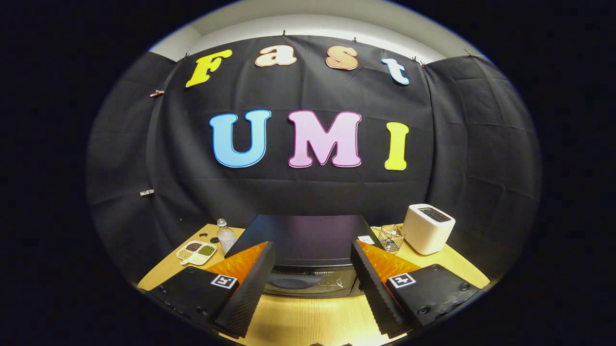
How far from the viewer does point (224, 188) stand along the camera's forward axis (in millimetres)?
709

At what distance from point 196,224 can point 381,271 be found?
94.9 centimetres

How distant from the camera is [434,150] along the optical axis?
813mm

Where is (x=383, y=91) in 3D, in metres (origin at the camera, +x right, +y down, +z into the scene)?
(0.418, -0.595, 0.717)

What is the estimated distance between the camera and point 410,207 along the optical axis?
1.785 ft

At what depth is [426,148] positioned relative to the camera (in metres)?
0.81

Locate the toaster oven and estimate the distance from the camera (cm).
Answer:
[308,242], 29.2 cm

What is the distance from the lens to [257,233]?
32.4 cm

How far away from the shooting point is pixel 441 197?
32.39 inches

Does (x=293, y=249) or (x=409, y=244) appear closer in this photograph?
(x=293, y=249)

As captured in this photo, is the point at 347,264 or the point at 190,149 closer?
the point at 347,264

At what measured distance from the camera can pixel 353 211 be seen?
0.80m

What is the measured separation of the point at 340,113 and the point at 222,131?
0.60m

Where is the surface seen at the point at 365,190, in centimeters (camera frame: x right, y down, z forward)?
(27.8, 6.4, 78.7)

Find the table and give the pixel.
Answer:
(308, 315)

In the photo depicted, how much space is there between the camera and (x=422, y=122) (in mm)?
771

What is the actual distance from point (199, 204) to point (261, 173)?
40.8 cm

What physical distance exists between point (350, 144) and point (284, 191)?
412mm

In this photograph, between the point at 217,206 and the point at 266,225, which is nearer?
the point at 266,225
